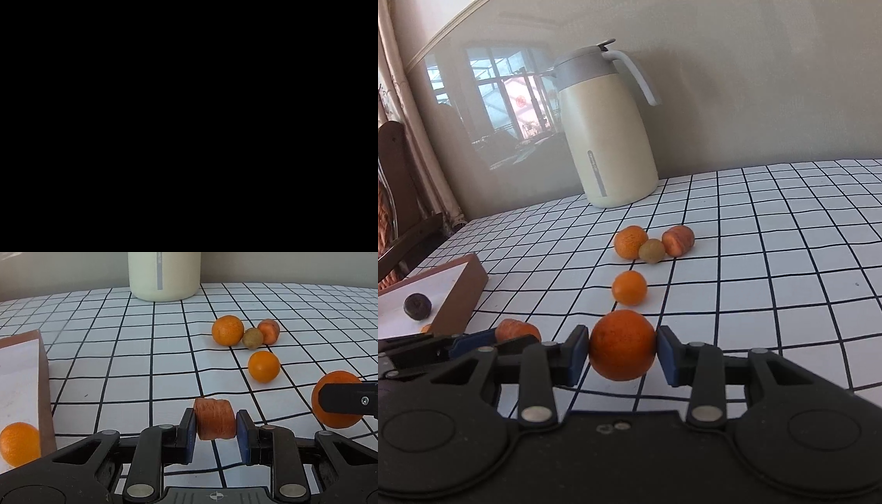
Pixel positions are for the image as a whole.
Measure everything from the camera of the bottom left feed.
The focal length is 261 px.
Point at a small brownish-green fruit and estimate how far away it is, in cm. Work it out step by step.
Position in the image: (253, 338)
Opposite edges: (243, 345), (261, 332)
Apparent size = sqrt((261 - 243)^2 + (345 - 332)^2) = 22 px
Real size: about 2.6 cm
Depth = focal length * real size / apparent size = 261 * 2.6 / 22 = 30.8 cm
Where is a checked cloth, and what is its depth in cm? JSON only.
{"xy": [356, 321], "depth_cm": 40.9}
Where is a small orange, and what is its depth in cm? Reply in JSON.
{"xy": [19, 444], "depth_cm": 12.8}
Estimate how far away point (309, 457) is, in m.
0.089
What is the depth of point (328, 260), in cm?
58.8
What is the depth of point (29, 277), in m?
0.468
